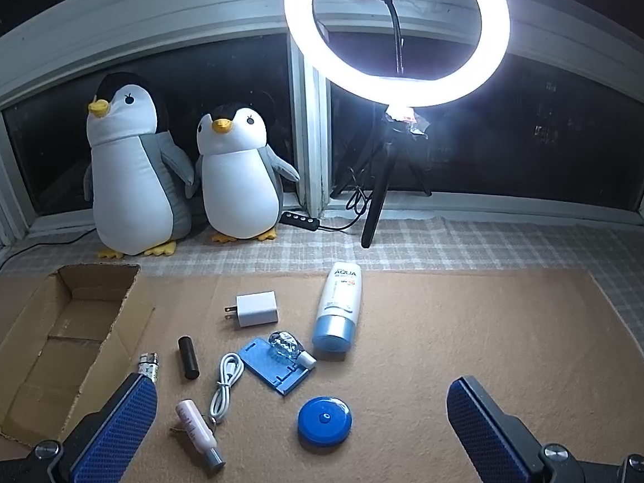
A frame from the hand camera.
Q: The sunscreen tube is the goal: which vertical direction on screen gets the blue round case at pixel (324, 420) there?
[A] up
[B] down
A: A
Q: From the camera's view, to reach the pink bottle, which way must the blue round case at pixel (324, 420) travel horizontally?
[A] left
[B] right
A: A
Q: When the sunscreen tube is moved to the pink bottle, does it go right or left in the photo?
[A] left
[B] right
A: A
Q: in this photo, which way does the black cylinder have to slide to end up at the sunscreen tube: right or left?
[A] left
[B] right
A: B
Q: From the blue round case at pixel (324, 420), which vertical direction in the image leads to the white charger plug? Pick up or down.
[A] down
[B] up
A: B
